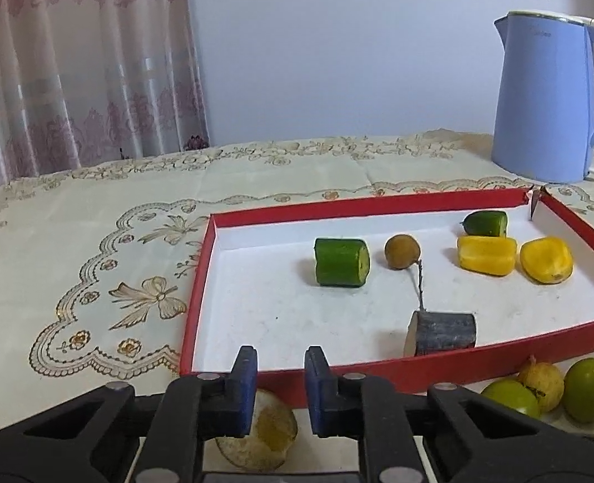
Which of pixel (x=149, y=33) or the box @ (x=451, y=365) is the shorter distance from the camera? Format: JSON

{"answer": "box @ (x=451, y=365)"}

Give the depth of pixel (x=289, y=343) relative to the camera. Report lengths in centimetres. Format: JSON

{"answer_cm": 25.0}

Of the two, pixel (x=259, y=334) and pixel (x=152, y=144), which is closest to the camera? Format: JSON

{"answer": "pixel (x=259, y=334)"}

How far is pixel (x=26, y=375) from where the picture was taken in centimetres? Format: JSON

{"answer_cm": 22.5}

